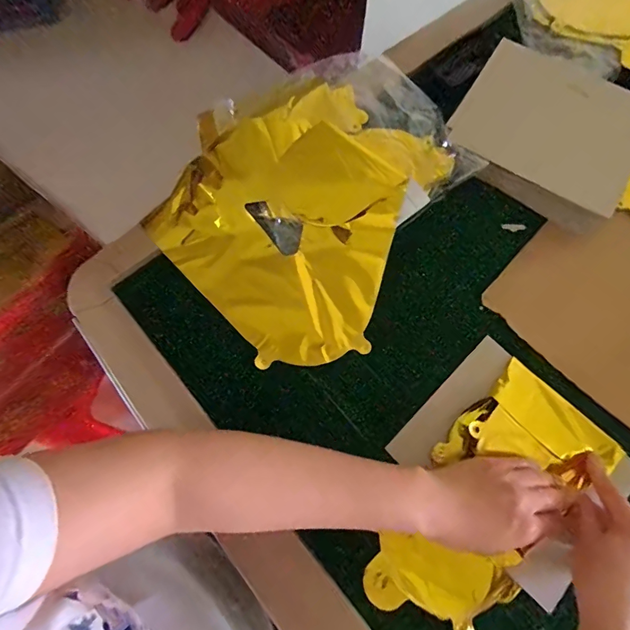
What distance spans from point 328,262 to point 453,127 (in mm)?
213

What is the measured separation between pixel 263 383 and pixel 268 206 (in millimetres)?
194

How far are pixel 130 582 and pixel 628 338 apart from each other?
0.527 m

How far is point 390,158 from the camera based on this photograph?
1.679 ft

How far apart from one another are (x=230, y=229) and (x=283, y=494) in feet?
0.945

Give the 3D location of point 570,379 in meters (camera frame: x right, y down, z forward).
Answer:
(0.270, 0.068, 0.447)

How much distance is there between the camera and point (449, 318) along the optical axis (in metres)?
0.453

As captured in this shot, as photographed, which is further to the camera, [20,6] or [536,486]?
[536,486]

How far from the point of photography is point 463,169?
47.9 centimetres

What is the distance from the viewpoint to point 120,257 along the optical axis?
46.5cm

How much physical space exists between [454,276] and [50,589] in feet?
1.412

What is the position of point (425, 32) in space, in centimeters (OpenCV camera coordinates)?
(15.7, -40.2, 60.3)

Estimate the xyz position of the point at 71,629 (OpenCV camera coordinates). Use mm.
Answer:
(-133, 172, 231)

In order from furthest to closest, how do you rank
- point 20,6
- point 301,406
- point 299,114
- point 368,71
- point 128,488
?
point 368,71 > point 299,114 > point 301,406 > point 128,488 > point 20,6

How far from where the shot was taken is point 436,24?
0.608 meters

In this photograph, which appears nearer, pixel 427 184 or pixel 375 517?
pixel 375 517

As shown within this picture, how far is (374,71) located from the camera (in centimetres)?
52.5

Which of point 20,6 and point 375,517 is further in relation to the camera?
point 375,517

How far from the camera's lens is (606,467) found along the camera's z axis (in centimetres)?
40.0

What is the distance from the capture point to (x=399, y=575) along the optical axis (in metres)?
0.374

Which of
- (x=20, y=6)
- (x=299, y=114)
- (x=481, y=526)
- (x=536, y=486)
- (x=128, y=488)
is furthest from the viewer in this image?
(x=299, y=114)

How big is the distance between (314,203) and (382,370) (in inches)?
7.84

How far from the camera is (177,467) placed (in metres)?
0.288
